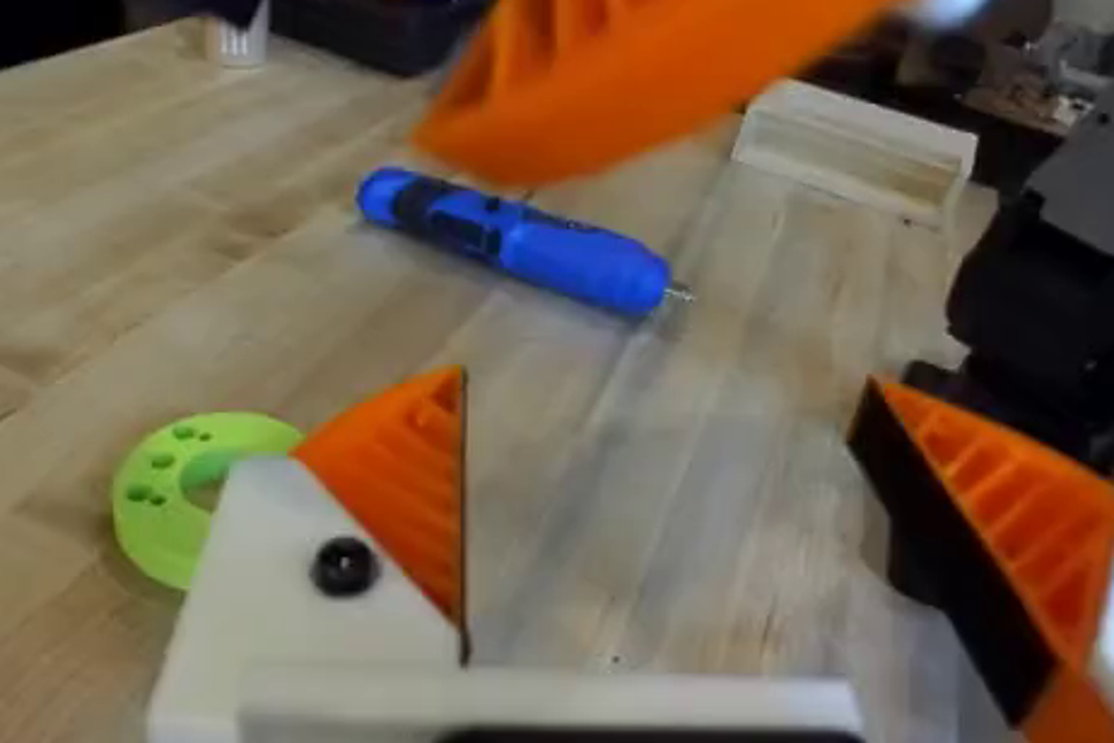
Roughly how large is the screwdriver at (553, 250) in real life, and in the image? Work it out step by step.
True size: about 23.0 cm
Endpoints: (359, 186), (691, 297)
Apparent size = sqrt((691 - 359)^2 + (297 - 186)^2) = 350 px
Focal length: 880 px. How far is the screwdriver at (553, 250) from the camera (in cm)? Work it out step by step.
Depth = focal length * true size / apparent size = 880 * 23.0 / 350 = 57.8 cm
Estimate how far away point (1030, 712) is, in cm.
11.4
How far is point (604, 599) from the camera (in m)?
0.366
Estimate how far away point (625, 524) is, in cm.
40.3
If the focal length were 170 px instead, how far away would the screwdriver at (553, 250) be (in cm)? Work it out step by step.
Depth = focal length * true size / apparent size = 170 * 23.0 / 350 = 11.2 cm
